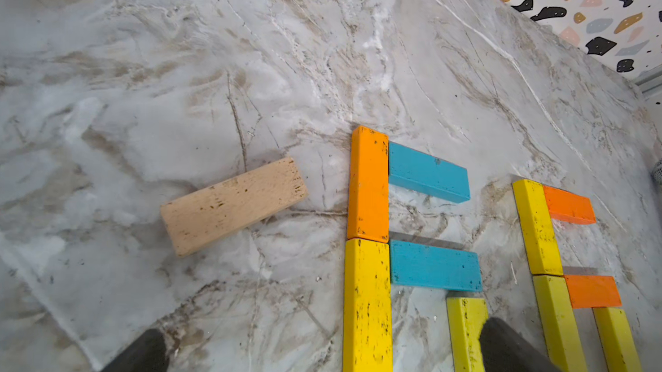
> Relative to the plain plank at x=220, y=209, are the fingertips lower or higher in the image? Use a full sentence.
The fingertips are lower in the image.
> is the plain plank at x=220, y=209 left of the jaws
Yes.
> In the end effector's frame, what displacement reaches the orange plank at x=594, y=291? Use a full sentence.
You'd move 0.287 m to the right, 0.154 m down and 0.160 m forward.
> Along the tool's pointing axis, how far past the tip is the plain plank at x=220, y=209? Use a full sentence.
In the pointing direction, the distance still to close between the jaws and the plain plank at x=220, y=209 is 0.089 m.
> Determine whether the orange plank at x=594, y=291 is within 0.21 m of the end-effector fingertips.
No.
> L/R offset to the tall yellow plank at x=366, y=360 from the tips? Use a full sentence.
In the left-right direction, the tall yellow plank at x=366, y=360 is displaced from the claw by 0.034 m to the right.
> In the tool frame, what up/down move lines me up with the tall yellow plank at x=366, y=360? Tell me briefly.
Move the gripper 0.095 m down.
